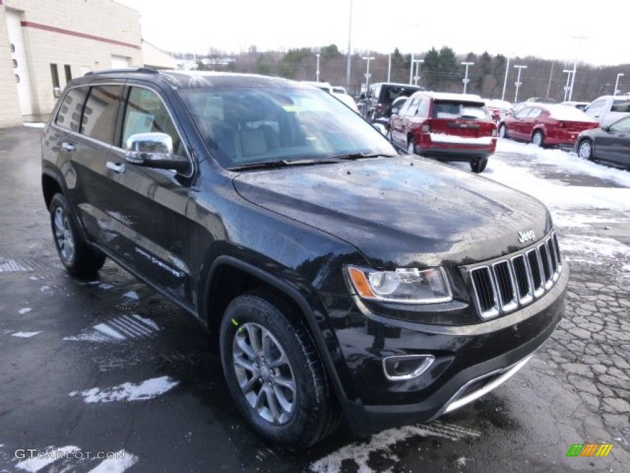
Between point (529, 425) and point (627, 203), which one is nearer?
point (529, 425)

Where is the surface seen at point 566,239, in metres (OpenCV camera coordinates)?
(3.21, 0.04, 6.27)

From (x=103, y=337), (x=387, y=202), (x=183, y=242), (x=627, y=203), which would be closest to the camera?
(x=387, y=202)

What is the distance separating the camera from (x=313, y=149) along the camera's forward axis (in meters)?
3.39

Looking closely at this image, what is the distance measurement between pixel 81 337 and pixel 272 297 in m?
2.08

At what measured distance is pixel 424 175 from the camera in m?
3.12

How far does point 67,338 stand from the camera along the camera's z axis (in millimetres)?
3713

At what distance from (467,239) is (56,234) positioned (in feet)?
14.5

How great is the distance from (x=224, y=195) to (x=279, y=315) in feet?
2.48

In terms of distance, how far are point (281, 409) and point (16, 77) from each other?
883 inches

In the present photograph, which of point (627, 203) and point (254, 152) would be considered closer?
point (254, 152)

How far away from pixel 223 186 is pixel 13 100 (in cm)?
1982

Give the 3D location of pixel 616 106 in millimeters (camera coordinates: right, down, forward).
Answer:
(10234, -4401, 16703)

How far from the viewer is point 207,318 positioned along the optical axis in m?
2.92

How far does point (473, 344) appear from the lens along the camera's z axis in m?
2.10

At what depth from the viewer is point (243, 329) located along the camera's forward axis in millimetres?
2629

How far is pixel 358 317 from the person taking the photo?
2.04 m

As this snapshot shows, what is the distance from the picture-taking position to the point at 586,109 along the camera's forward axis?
18.6 meters

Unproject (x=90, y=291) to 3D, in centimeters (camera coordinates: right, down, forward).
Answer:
(-209, 51, 457)

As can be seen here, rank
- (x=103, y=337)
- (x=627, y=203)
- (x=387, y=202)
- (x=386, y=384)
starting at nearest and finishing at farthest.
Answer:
1. (x=386, y=384)
2. (x=387, y=202)
3. (x=103, y=337)
4. (x=627, y=203)

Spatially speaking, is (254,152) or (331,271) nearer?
(331,271)

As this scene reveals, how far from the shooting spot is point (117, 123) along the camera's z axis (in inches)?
148

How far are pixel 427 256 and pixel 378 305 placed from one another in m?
0.30
